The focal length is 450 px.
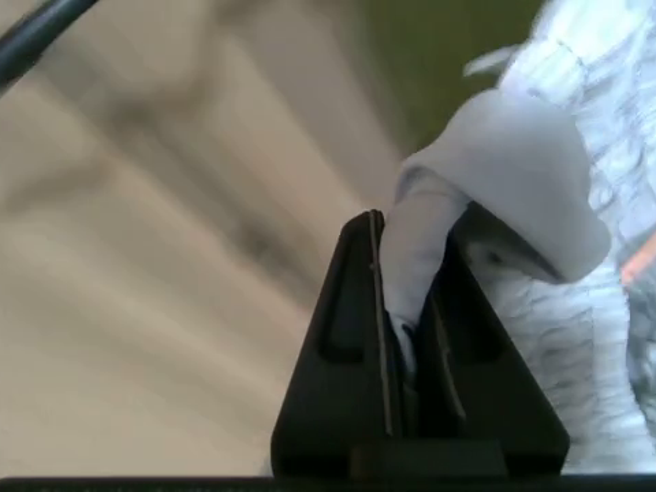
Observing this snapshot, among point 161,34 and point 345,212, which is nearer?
point 161,34

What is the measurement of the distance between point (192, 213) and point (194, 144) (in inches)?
5.36

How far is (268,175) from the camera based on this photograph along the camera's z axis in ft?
2.588

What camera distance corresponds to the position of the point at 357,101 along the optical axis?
68.6 centimetres

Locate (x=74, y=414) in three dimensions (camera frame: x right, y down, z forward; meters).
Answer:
(-0.534, 0.356, 0.969)

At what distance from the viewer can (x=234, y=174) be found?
2.439 feet

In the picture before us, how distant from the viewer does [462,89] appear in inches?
25.12

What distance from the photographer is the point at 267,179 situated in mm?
789

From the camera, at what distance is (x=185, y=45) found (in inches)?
24.82

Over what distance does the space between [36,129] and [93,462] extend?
802 mm

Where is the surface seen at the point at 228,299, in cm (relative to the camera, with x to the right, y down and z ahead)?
(-19.3, 10.5, 87.8)

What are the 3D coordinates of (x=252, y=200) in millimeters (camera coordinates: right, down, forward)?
(-131, -78, 776)

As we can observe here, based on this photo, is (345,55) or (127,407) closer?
(345,55)

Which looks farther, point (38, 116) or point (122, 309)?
point (122, 309)

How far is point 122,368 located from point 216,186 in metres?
0.461

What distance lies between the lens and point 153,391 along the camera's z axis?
0.990m

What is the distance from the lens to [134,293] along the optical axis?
0.809 meters

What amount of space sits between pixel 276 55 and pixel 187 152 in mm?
196

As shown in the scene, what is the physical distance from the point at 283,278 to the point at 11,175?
17.82 inches

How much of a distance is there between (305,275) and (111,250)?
0.343m

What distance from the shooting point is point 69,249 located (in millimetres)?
715
